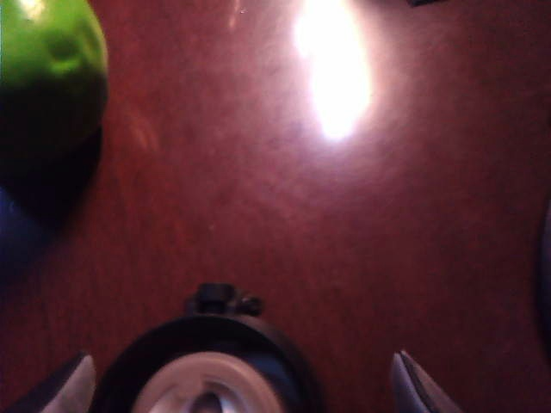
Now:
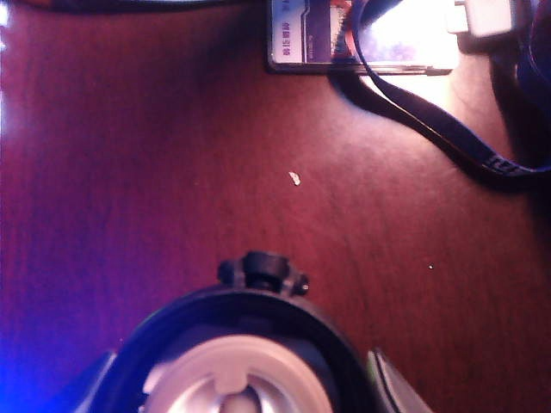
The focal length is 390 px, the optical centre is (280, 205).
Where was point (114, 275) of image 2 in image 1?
out of view
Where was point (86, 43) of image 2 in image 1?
out of view
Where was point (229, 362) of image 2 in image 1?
moved
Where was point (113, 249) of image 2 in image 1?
out of view
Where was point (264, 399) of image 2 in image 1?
moved
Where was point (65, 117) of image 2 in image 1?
out of view
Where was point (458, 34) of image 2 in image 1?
out of view
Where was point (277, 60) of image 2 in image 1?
out of view
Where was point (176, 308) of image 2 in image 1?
on the gripper
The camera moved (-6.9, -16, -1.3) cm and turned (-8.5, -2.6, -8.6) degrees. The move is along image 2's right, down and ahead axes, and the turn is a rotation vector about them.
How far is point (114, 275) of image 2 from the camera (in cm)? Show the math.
Same point in image 1: out of view, so can't triangulate
Depth by eye: about 19.2 cm
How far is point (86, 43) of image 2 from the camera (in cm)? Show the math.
Same point in image 1: out of view, so can't triangulate
Depth by eye: about 21.6 cm
